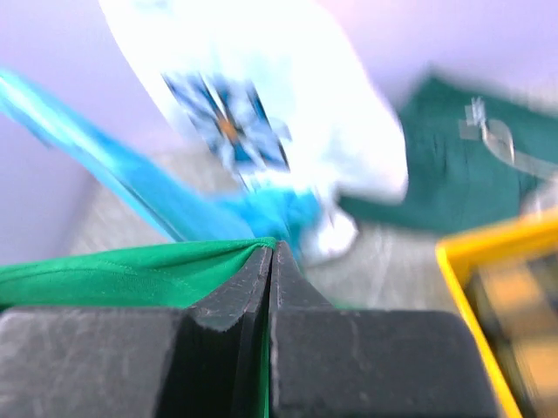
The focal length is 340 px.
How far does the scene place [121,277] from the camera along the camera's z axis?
176 mm

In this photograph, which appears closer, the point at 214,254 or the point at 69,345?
the point at 69,345

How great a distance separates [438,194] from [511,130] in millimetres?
181

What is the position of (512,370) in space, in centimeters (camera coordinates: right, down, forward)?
(25.8, 18.7, 38.7)

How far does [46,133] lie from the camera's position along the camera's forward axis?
0.29 m

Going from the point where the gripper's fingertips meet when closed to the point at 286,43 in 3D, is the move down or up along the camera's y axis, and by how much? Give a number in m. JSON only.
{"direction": "up", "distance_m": 0.182}

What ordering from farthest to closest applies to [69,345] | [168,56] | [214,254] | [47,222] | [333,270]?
[47,222], [333,270], [168,56], [214,254], [69,345]

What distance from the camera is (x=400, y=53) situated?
0.61m

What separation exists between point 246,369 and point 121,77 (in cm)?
80.2

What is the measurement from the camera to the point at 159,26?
17.89 inches

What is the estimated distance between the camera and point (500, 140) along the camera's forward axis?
1.813 feet

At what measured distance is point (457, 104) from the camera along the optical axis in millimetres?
624

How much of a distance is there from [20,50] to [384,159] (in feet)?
2.48

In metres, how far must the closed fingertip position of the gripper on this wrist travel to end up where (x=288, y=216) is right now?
0.41

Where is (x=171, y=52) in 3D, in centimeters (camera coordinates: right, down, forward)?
(-16.5, -22.3, 49.1)

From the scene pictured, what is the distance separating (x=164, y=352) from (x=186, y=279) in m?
0.14

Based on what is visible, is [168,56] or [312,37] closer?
[312,37]

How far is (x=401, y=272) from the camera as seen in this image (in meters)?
0.53

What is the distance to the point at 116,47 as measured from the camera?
66.4 cm

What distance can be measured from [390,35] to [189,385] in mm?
656

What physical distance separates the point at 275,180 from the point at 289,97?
214mm

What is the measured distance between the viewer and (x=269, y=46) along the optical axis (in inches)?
14.22

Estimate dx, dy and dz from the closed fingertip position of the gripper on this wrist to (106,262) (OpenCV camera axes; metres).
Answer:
(-0.088, 0.011, 0.029)

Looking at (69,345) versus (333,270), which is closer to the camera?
(69,345)

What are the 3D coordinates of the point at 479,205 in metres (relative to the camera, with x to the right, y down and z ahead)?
(0.287, -0.003, 0.506)

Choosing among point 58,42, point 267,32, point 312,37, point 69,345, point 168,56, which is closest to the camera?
point 69,345

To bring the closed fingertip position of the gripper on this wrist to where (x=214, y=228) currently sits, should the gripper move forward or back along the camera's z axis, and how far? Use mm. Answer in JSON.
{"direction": "forward", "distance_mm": 203}
